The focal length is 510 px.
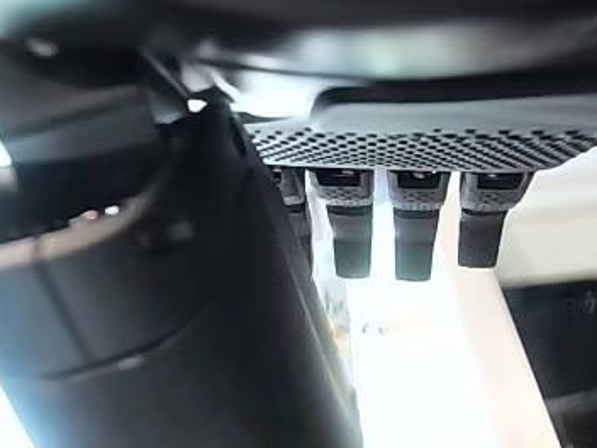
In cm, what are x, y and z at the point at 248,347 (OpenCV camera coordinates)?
(-0.6, 1.4, 6.0)

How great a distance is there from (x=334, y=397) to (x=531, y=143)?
0.050 m

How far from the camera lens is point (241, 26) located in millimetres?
50

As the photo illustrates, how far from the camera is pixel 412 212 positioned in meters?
0.165

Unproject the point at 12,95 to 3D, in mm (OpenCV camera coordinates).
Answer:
(-28, -12, 55)

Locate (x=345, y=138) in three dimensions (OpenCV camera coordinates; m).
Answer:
(0.008, -0.014, 0.084)

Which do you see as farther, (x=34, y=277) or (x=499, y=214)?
(x=499, y=214)

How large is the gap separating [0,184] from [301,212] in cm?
10.6

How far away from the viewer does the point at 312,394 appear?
67 mm

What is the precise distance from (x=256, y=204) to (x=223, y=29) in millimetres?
21

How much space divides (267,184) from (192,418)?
0.096 ft

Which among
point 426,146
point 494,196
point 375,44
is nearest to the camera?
point 375,44

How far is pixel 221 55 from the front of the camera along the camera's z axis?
0.053 metres

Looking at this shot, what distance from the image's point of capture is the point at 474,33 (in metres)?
0.048

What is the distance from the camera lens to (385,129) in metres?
0.072

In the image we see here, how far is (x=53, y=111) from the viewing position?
55mm

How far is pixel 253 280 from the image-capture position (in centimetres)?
6.1

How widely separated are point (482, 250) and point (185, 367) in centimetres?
13.2

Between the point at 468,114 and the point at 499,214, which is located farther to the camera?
the point at 499,214

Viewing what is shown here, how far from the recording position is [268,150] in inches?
3.80

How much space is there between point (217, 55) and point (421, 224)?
0.127 meters

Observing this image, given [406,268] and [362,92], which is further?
[406,268]

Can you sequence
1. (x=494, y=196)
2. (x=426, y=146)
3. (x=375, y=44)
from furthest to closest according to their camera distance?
(x=494, y=196) → (x=426, y=146) → (x=375, y=44)
